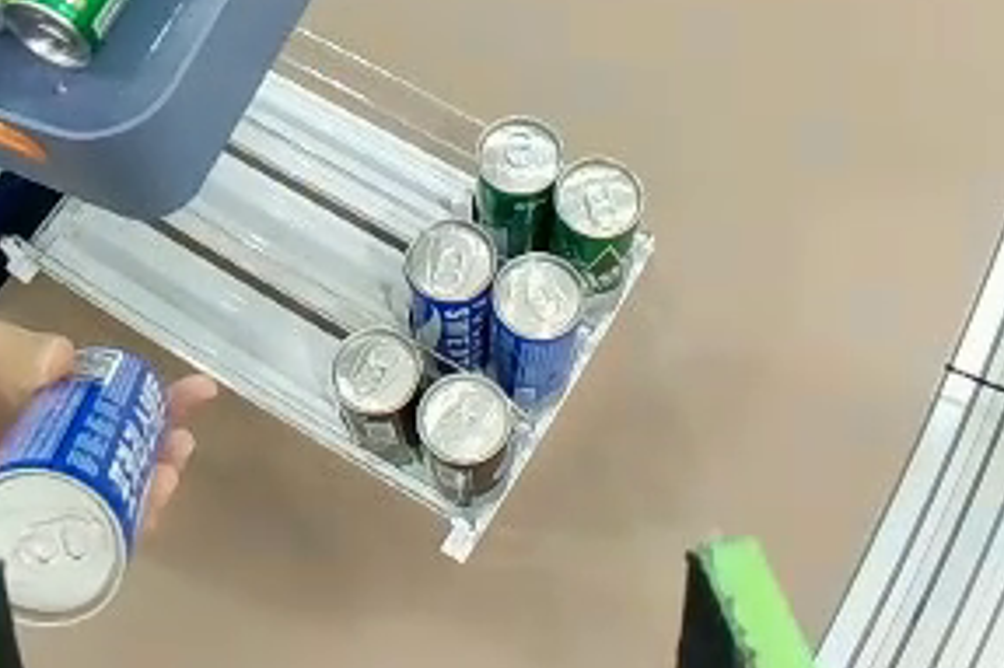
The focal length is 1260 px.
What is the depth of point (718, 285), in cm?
83.0
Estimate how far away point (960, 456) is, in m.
0.875
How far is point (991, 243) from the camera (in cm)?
82.5
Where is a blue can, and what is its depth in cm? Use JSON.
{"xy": [536, 292], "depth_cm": 68.6}
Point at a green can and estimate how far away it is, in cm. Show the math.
Position in the image: (599, 197)
Opposite edges: (589, 288), (604, 159)
Size in the image = sqrt((604 - 589)^2 + (288 - 159)^2) = 130 px
Real size: about 7.9 cm
Distance from the camera = focal length * real size / size in the image = 1260 * 7.9 / 130 = 76.6 cm
